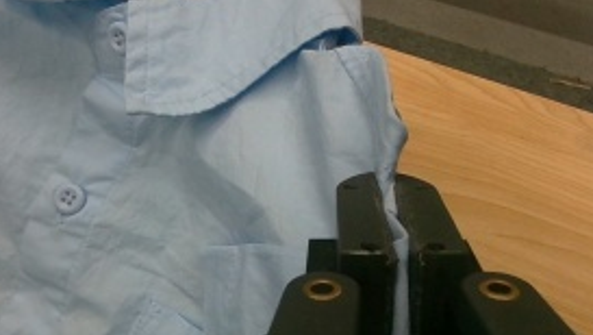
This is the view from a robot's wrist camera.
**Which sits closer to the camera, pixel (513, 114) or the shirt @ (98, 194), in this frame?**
shirt @ (98, 194)

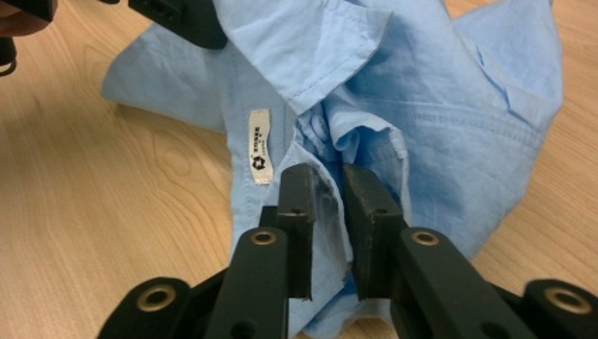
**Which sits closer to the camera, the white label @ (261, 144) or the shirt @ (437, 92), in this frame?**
shirt

